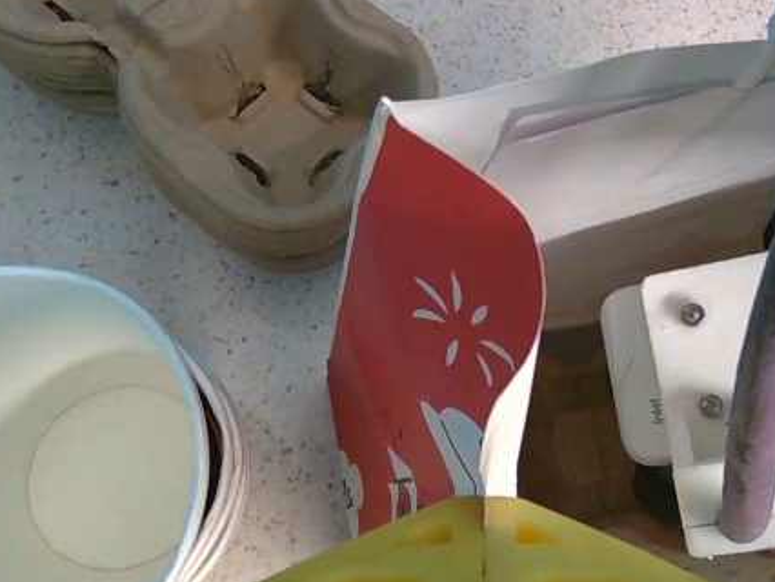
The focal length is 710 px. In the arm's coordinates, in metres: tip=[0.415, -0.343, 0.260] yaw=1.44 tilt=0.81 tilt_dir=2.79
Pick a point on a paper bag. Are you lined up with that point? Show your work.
Paper bag: at (448, 322)
Where the gripper would land, going straight down: (369, 511)
Gap right in the picture ≈ -0.003 m
Gap up in the picture ≈ 0.032 m
Picture right, in the arm's axes = (cos(yaw), sin(yaw)) = (cos(1.44), sin(1.44)) = (0.130, 0.991)
Picture up, in the arm's axes = (-sin(yaw), cos(yaw)) = (-0.991, 0.130)
Move = gap right × picture right + gap up × picture up = -0.003 × (0.130, 0.991) + 0.032 × (-0.991, 0.130) = (-0.032, 0.001) m
Target = tip + move = (0.415, -0.343) + (-0.032, 0.001) = (0.383, -0.342) m
Distance to move = √((-0.032)² + 0.001²) = 0.032 m
Lined up (within 0.02 m)? 0.032 ≥ 0.02, so no
